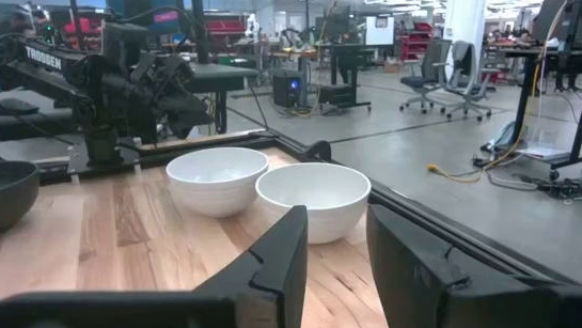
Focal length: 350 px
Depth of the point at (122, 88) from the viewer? about 0.59 m
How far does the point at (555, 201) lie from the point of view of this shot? about 2.25 m
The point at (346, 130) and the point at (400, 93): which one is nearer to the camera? the point at (346, 130)
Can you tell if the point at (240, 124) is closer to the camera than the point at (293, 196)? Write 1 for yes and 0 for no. 0
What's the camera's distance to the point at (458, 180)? about 2.60 m
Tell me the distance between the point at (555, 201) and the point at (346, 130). about 2.10 m
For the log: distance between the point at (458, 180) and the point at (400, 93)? about 2.90 m
